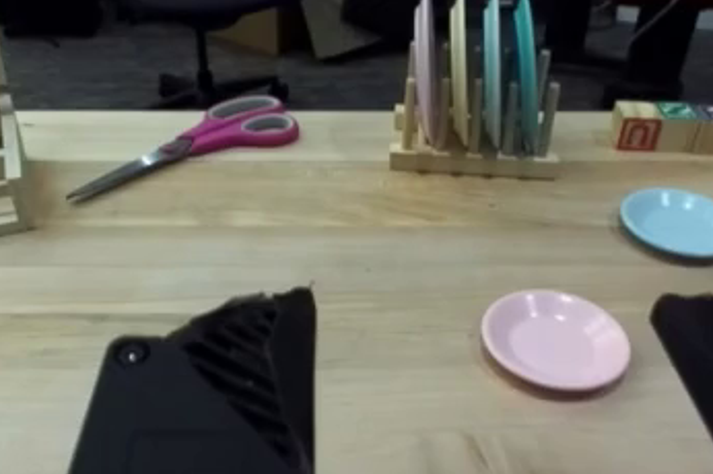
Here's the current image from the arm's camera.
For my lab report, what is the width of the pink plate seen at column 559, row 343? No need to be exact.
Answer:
8 centimetres
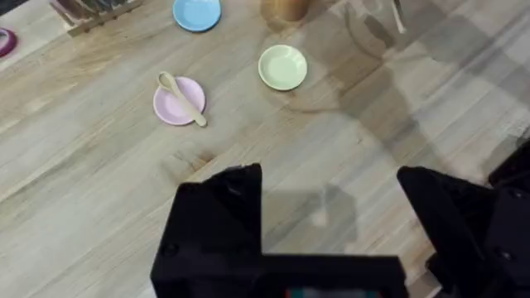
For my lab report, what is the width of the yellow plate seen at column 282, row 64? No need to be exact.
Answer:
8 centimetres
